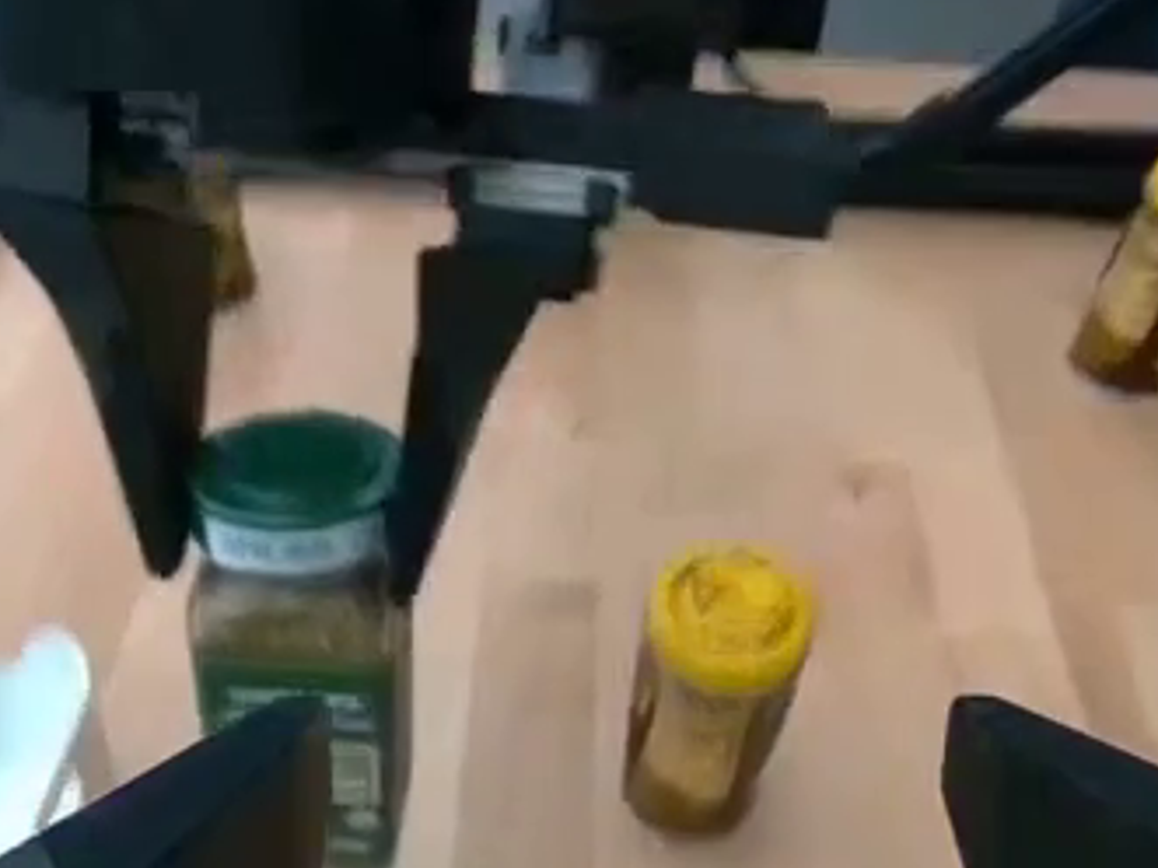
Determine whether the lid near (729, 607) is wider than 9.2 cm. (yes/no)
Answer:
no
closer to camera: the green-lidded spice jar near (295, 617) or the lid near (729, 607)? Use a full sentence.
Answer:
Of the two, the green-lidded spice jar near (295, 617) and the lid near (729, 607), the one nearest the camera is the green-lidded spice jar.
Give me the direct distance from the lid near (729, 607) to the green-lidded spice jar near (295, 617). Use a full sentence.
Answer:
In the real scene, the lid near (729, 607) and the green-lidded spice jar near (295, 617) are separated by 15 cm, point to point.
